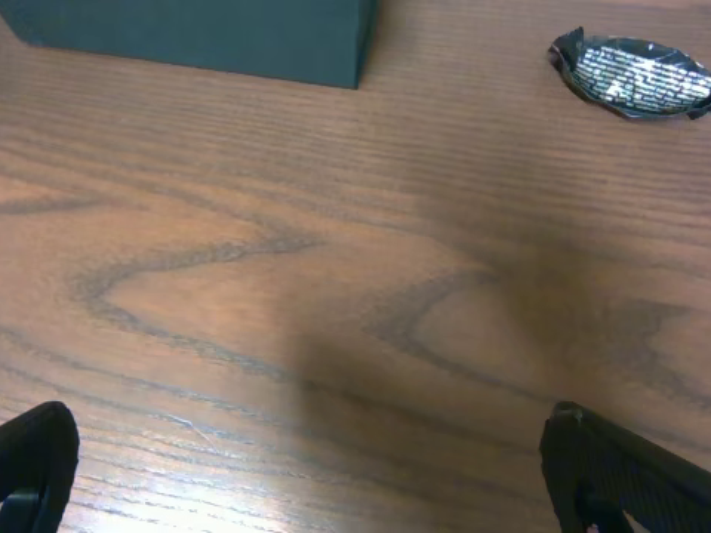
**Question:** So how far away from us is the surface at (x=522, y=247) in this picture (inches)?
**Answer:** Close to 9 in.

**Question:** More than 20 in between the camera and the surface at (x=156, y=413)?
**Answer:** no

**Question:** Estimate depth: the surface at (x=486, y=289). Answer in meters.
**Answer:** 0.22 m from the camera.

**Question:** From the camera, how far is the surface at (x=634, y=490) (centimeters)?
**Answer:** The surface at (x=634, y=490) sits about 7 cm away.

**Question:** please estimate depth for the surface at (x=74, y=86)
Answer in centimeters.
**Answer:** Roughly 25 cm from the viewpoint.

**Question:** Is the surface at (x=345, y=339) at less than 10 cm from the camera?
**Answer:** no

